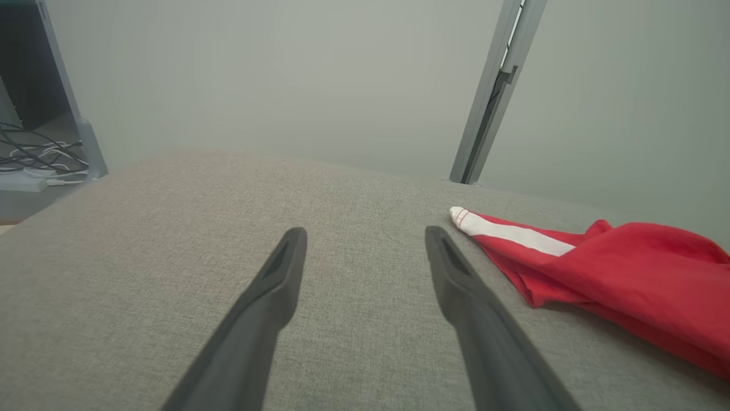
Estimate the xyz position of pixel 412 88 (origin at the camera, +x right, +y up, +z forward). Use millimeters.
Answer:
(98, 243, 616)

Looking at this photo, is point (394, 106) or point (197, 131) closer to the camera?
point (394, 106)

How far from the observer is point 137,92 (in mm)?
692

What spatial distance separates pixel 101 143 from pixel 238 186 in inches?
28.82

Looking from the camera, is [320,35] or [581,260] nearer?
[581,260]

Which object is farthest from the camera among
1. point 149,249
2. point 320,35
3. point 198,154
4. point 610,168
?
point 610,168

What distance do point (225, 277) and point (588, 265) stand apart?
26.2 centimetres

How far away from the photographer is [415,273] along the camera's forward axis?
9.52 inches

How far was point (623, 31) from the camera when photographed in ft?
1.69

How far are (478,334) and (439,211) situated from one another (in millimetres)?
275

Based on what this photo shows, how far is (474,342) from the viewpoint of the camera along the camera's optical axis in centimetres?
6.9

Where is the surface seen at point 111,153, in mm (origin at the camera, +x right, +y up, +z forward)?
(-681, 139, 795)

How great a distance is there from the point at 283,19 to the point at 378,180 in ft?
1.37

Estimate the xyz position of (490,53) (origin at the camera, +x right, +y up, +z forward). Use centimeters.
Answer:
(24.3, 29.5, 56.5)

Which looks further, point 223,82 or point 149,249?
point 223,82

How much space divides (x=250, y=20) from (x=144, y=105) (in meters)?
0.35

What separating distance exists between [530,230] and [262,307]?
270 mm

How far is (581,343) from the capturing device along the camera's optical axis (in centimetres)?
20.5

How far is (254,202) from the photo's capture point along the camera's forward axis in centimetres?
30.4

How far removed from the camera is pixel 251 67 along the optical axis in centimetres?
63.3

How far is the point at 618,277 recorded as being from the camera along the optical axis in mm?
203

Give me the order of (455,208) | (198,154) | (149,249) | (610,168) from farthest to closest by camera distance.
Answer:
(610,168) > (198,154) > (455,208) > (149,249)

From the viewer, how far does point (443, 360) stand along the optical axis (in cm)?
18.5
